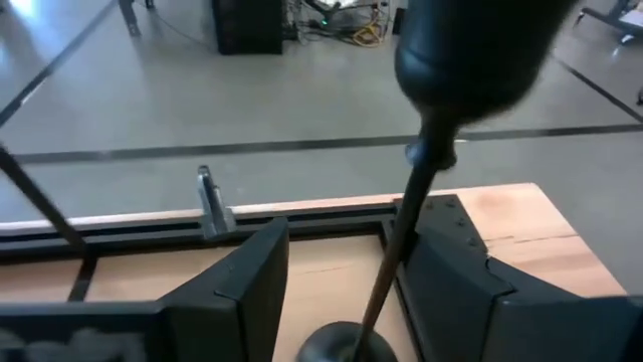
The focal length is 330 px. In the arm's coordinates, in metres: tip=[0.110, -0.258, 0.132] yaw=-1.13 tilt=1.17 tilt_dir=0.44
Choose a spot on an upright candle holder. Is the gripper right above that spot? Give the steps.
Upright candle holder: pixel (422, 191)
Where the gripper would land: below the picture
Gap right in the picture ≈ 0.017 m
Gap up in the picture ≈ -0.005 m, ignoring height (the point only appears above the landing spot because of the viewpoint)
Picture right, in the arm's axes = (cos(yaw), sin(yaw)) = (cos(-1.13), sin(-1.13)) = (0.427, -0.904)
Picture up, in the arm's axes = (-sin(yaw), cos(yaw)) = (0.904, 0.427)
Move = gap right * picture right + gap up * picture up = 0.017 * (0.427, -0.904) + (-0.005) * (0.904, 0.427) = (0.003, -0.018) m
Target = tip + move = (0.110, -0.258) + (0.003, -0.018) = (0.113, -0.276) m
Distance to move = sqrt(0.003^2 + (-0.018)^2) = 0.018 m
Lined up (within 0.02 m)? 0.018 < 0.02, so yes
